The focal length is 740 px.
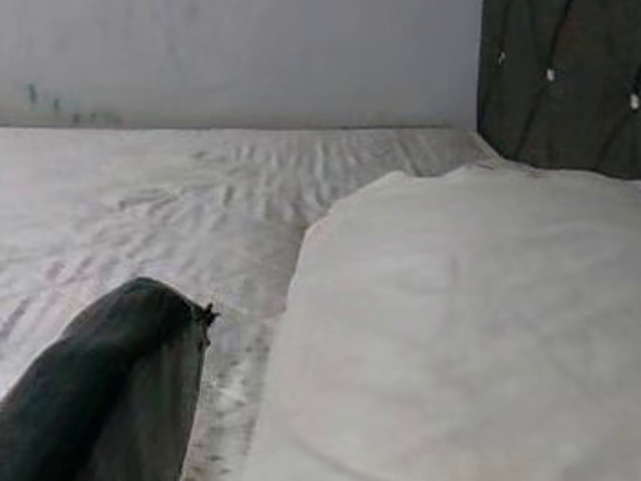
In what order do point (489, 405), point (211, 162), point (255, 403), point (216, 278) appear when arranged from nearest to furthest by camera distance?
point (489, 405), point (255, 403), point (216, 278), point (211, 162)

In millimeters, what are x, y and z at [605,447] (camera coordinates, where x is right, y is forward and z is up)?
(97, 241, -70)

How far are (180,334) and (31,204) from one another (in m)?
0.97

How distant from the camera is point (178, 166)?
116.9 cm

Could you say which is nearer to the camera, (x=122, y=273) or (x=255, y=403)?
(x=255, y=403)

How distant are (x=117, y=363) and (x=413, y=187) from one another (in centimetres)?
51.3

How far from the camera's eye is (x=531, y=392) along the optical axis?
28.2cm

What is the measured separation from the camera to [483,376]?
292mm

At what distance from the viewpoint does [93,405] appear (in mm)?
70

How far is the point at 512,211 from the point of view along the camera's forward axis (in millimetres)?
458

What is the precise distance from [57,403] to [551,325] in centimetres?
28.2

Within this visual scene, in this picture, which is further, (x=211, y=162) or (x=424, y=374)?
(x=211, y=162)

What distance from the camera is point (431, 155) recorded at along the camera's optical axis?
1.21 meters

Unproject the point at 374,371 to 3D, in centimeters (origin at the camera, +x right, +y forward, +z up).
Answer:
(2.4, 31.6, -5.6)

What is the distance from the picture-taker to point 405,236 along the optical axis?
43.2 cm

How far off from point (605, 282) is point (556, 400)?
100 millimetres

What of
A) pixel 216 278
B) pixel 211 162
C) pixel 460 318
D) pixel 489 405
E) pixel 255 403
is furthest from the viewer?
pixel 211 162

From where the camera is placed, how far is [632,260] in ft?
1.22

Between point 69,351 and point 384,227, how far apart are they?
1.326 feet

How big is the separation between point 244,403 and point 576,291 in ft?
0.97

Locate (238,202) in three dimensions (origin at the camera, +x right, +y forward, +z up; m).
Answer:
(-0.105, 1.004, 0.049)

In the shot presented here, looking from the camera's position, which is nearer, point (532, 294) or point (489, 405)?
point (489, 405)

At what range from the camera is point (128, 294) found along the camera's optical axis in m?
0.09
